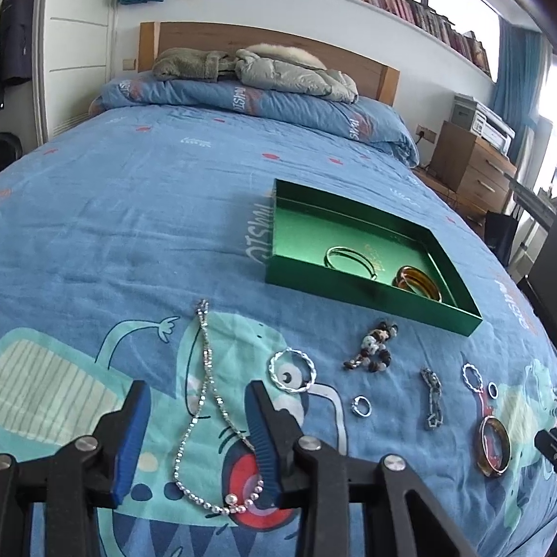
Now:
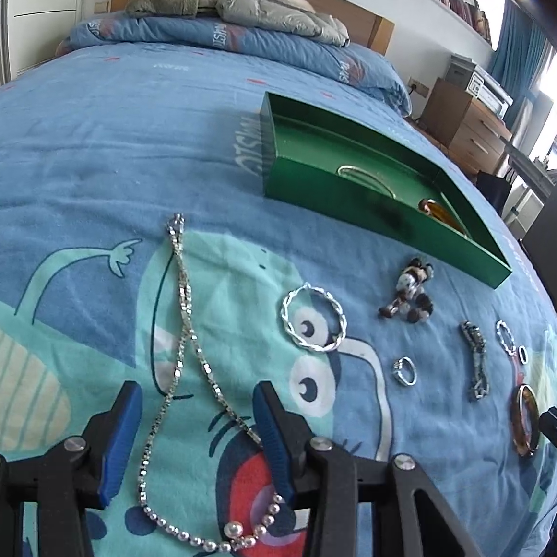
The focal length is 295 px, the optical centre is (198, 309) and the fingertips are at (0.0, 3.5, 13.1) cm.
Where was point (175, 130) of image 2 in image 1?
[201, 222]
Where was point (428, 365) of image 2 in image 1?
[383, 402]
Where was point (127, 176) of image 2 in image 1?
[167, 266]
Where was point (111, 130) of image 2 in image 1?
[151, 220]
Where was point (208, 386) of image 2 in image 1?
[219, 412]
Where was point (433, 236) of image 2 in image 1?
[403, 302]
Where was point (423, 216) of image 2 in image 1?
[393, 288]
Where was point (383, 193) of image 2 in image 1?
[360, 272]
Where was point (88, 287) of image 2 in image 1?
[145, 347]
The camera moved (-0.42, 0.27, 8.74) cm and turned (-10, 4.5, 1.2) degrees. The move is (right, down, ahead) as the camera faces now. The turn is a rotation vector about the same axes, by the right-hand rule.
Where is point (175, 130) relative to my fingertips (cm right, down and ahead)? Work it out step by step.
In image 1: (201, 222)
Lens distortion: too large to triangulate
Estimated depth ≈ 24.7 cm
Right of the camera ≈ -2.2 cm
Down from the camera ≈ -17.3 cm
Offset = (right, down, depth) − fingertips = (-2.2, -17.3, 24.7) − (0.0, 3.5, 13.1) = (-2.2, -20.8, 11.6) cm
If I closed now, would that point be between the fingertips? no
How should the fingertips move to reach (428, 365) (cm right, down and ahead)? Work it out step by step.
In image 1: (383, 402)
Lens distortion: too large to triangulate
Estimated depth ≈ 14.5 cm
Right of the camera ≈ 14.8 cm
Down from the camera ≈ 3.6 cm
Offset = (right, down, depth) − fingertips = (14.8, 3.6, 14.5) − (0.0, 3.5, 13.1) = (14.8, 0.1, 1.4) cm
If I closed now, would that point be between the fingertips? no
